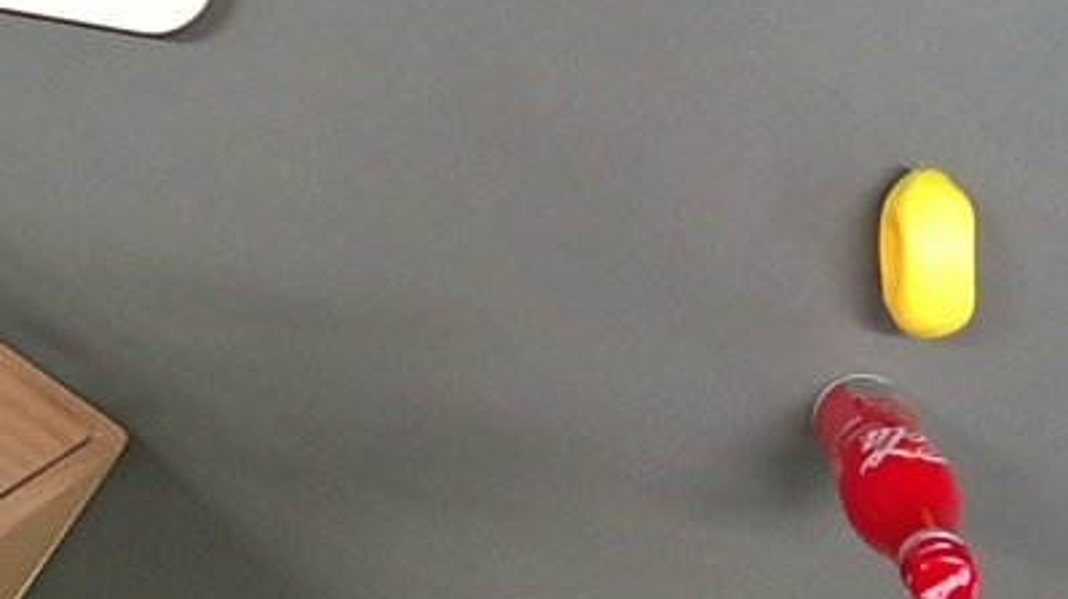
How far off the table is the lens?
544 millimetres
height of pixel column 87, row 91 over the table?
0 millimetres
